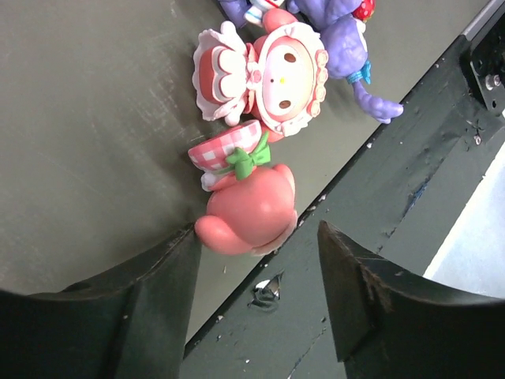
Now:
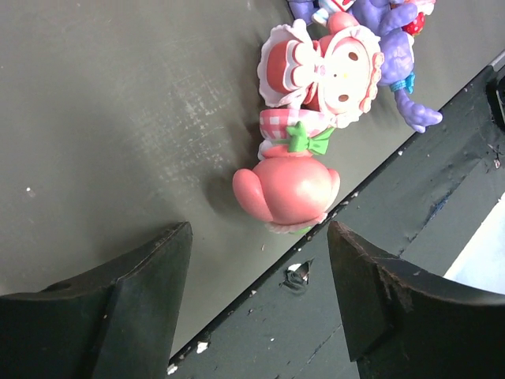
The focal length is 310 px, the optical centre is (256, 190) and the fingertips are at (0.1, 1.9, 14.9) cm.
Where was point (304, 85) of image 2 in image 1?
[236, 95]
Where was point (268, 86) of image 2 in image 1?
[203, 98]
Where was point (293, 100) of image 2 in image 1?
[231, 111]
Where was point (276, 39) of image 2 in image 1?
[204, 46]
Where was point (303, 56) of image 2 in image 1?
[229, 65]
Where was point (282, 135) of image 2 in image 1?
[223, 165]
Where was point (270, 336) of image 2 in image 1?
[244, 358]
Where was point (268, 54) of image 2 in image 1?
[199, 63]
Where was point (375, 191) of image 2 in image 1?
[344, 190]
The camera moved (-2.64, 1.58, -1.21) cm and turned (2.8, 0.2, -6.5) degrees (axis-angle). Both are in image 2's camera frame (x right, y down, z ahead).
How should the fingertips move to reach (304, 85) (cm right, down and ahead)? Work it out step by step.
Same point in image 1: (236, 95)
Lens distortion: small
Without the rotation = (236, 95) rotated by (-2.8, -0.2, 6.5) degrees = (245, 110)
Disparity in x = 245 - 304 = -59 px
Pixels from centre = 245 - 256 = -11 px
Depth = (focal length * move right - pixels from centre * move ahead) / disparity = (310 * (-2.64) - (-11) * (-1.21)) / (-59) = (-818.4 - 13.31) / (-59) = -831.71 / (-59) = 14.1 cm
Right of the camera = (x - centre x) * depth / focal length = (304 - 256) * 14.1 / 310 = 2.2 cm
Down from the camera = (y - centre y) * depth / focal length = (85 - 190) * 14.1 / 310 = -4.8 cm
From the fingertips = (right, down, depth) - fingertips = (2.2, -4.8, 14.1) - (0.1, 1.9, 14.9) = (2.1, -6.7, -0.8) cm
Between the fingers? no
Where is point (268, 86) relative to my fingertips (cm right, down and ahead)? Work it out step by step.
Same point in image 1: (203, 98)
Lens distortion: small
Without the rotation = (203, 98) rotated by (-2.8, -0.2, 6.5) degrees = (212, 109)
Disparity in x = 212 - 268 = -56 px
Pixels from centre = 212 - 256 = -44 px
Depth = (focal length * move right - pixels from centre * move ahead) / disparity = (310 * (-2.64) - (-44) * (-1.21)) / (-56) = (-818.4 - 53.24) / (-56) = -871.64 / (-56) = 15.6 cm
Right of the camera = (x - centre x) * depth / focal length = (268 - 256) * 15.6 / 310 = 0.6 cm
Down from the camera = (y - centre y) * depth / focal length = (86 - 190) * 15.6 / 310 = -5.2 cm
From the fingertips = (right, down, depth) - fingertips = (0.6, -5.2, 15.6) - (0.1, 1.9, 14.9) = (0.5, -7.1, 0.7) cm
Between the fingers? no
